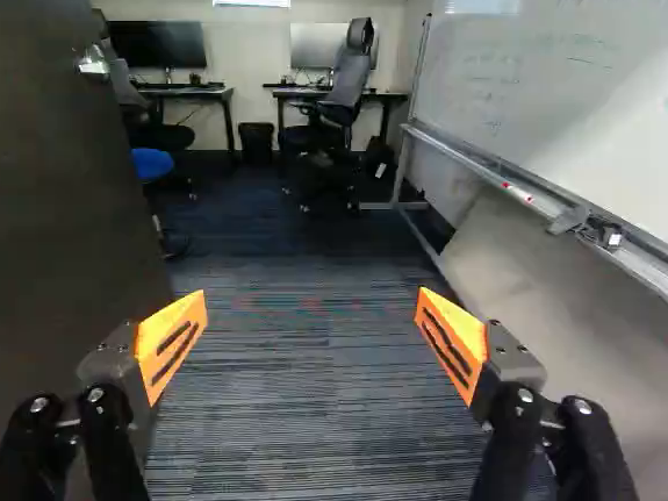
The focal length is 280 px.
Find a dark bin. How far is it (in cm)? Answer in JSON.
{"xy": [256, 135], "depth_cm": 289.3}
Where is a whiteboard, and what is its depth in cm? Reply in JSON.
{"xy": [545, 63], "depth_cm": 81.2}
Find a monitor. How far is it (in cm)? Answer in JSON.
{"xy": [148, 43], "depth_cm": 245.8}
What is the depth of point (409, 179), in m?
2.509
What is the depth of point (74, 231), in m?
0.550
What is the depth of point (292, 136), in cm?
201.1
